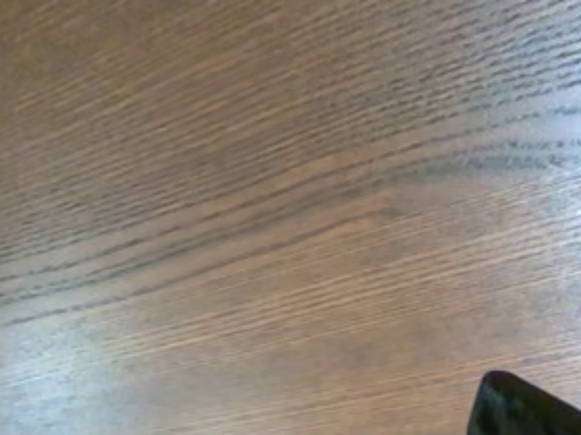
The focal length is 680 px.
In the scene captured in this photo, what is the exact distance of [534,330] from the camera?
0.789ft

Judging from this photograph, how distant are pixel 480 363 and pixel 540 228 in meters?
0.058

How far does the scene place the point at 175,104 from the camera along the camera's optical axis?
19.5 centimetres

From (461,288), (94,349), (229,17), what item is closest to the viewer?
(229,17)

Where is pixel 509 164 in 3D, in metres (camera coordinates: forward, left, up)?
(0.205, -0.060, 0.015)

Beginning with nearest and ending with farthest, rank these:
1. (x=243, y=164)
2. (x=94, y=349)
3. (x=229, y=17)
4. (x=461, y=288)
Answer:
1. (x=229, y=17)
2. (x=243, y=164)
3. (x=461, y=288)
4. (x=94, y=349)

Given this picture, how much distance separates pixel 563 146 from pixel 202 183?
10.1cm

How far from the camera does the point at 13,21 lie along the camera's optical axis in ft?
0.591

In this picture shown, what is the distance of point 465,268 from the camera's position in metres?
0.227

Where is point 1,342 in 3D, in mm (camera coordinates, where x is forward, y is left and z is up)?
(260, 116, -52)

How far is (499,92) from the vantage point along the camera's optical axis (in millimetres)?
192

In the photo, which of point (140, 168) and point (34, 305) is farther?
point (34, 305)

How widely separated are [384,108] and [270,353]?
0.104 metres

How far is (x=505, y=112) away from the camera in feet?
0.641

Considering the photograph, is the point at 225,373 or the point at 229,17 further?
the point at 225,373

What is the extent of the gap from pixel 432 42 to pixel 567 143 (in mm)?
48

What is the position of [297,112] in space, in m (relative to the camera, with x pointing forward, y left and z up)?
(0.196, -0.002, 0.030)

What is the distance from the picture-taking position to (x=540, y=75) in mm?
189

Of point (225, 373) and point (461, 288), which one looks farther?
point (225, 373)

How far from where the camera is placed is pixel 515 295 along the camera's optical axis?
0.762ft

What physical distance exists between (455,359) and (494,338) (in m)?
0.015

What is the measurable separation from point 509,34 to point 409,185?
0.050m

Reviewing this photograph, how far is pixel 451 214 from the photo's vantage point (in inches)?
8.46
